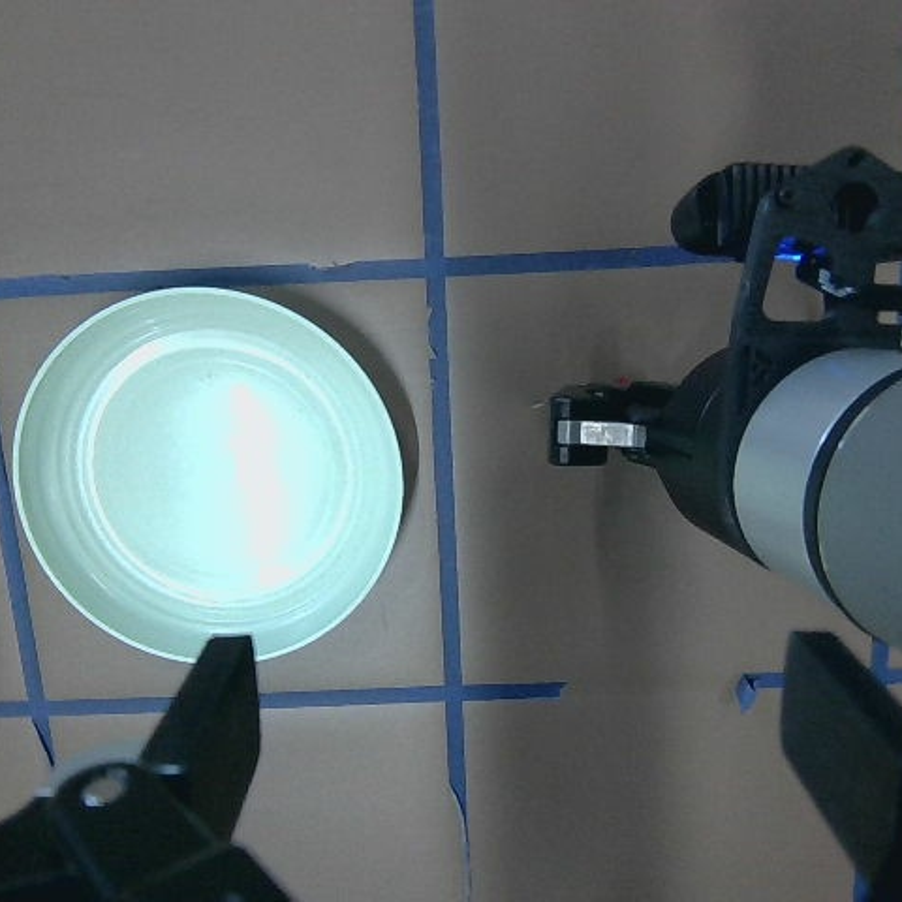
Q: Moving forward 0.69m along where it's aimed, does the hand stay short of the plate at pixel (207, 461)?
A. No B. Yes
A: A.
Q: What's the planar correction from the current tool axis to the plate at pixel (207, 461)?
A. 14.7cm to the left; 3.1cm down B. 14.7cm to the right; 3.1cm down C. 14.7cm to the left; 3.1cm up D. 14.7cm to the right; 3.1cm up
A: A.
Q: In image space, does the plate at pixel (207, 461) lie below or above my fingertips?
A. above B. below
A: A.
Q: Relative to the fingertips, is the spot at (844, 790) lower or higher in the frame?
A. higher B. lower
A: B.
